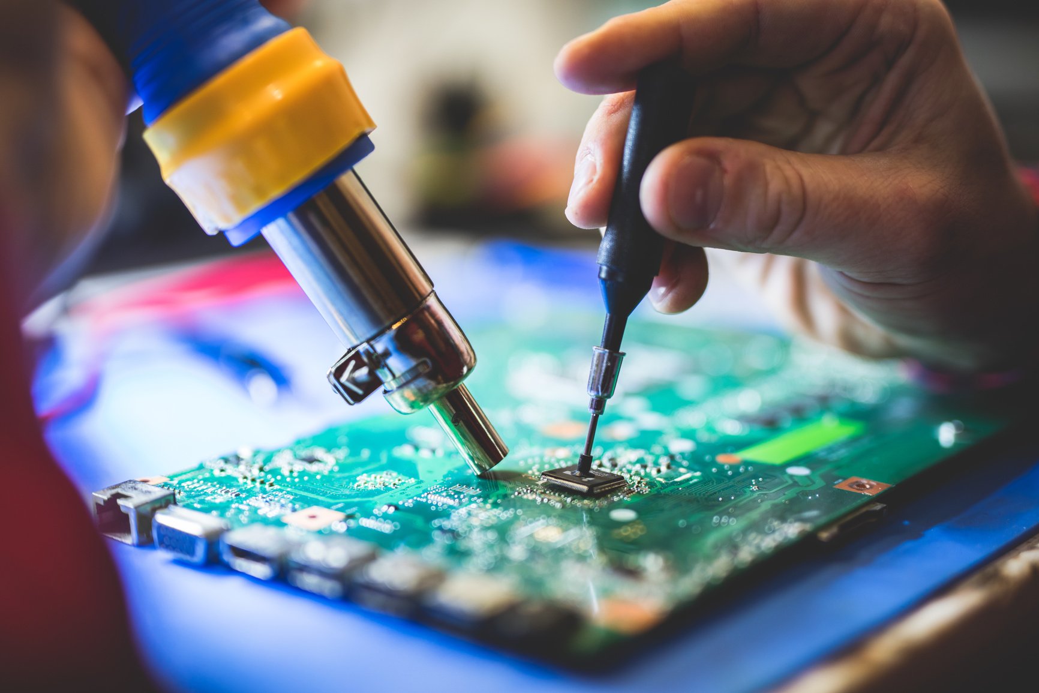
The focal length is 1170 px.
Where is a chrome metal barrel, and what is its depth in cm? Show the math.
Position in the image: (383, 315)
Edges: (306, 203), (488, 468)
Size in the image = sqrt((488 - 306)^2 + (468 - 203)^2) = 321 px
Actual size: about 7.5 cm
Depth = focal length * actual size / size in the image = 1170 * 7.5 / 321 = 27.3 cm
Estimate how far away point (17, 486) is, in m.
0.22
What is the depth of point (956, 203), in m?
0.33
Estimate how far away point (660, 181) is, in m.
0.28
